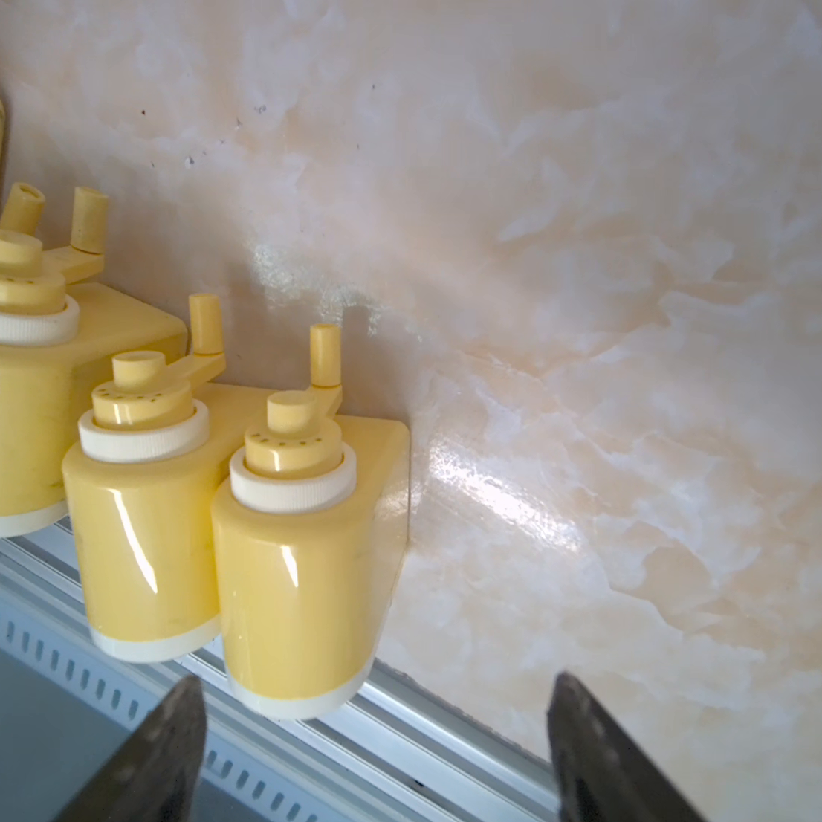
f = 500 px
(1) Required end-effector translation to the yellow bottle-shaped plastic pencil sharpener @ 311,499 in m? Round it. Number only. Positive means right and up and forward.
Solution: [-0.02, 0.02, 0.04]
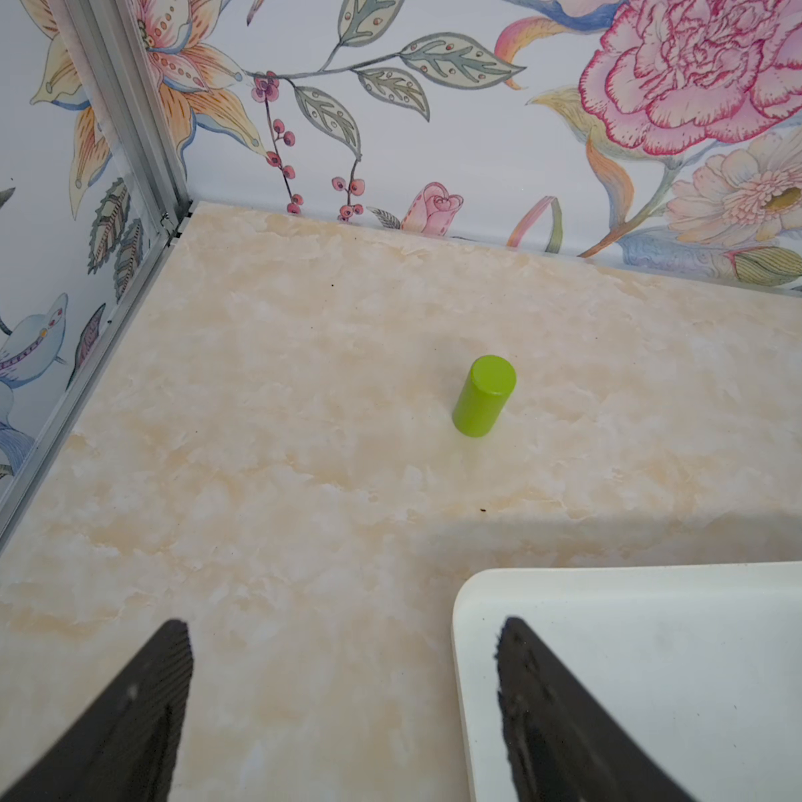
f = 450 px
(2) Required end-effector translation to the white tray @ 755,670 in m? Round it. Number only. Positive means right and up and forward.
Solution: [0.23, -0.16, 0.10]
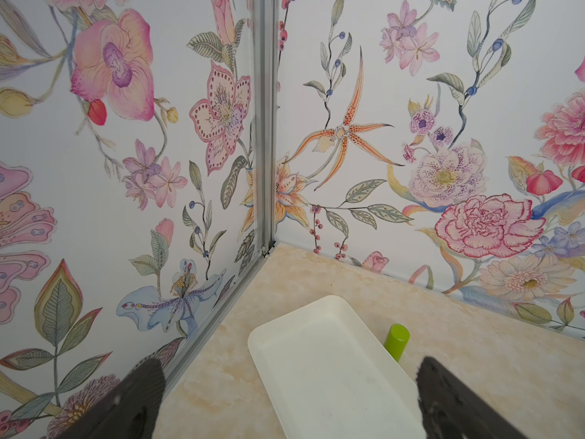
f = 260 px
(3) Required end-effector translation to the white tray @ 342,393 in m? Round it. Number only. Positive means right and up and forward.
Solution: [0.08, -0.29, 0.18]
